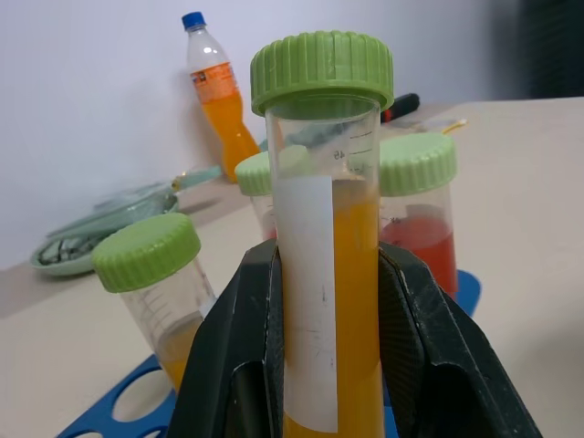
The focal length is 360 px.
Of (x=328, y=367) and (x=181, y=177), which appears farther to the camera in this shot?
(x=181, y=177)

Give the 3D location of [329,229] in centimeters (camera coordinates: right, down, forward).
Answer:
(0.8, 0.2, 7.7)

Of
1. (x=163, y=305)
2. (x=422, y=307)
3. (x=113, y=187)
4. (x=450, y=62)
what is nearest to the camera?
(x=422, y=307)

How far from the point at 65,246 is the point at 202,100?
27.4 cm

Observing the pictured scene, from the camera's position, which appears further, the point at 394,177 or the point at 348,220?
the point at 394,177

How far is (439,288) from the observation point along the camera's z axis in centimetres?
7.0

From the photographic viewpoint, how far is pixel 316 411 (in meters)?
0.084

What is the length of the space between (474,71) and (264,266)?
1055mm

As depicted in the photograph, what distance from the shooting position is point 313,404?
0.084 m

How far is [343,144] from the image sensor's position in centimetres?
7.6

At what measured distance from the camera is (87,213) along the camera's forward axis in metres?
0.556

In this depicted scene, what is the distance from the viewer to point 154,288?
4.67 inches

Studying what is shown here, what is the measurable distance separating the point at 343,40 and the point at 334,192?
0.099 feet

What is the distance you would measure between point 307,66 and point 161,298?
0.089 m

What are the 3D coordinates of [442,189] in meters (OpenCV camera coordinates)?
(0.053, -0.011, 0.128)

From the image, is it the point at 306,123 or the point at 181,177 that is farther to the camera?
the point at 181,177

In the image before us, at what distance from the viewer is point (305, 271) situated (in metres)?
0.079

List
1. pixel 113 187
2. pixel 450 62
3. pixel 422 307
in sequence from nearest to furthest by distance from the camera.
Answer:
pixel 422 307 < pixel 113 187 < pixel 450 62

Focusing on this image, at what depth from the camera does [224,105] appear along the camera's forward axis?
0.539 metres

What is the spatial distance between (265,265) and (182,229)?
56 millimetres

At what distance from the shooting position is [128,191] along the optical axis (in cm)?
57.8

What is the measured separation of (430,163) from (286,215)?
2.58 inches

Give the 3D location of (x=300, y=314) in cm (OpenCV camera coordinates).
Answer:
(0.2, 2.1, 8.1)
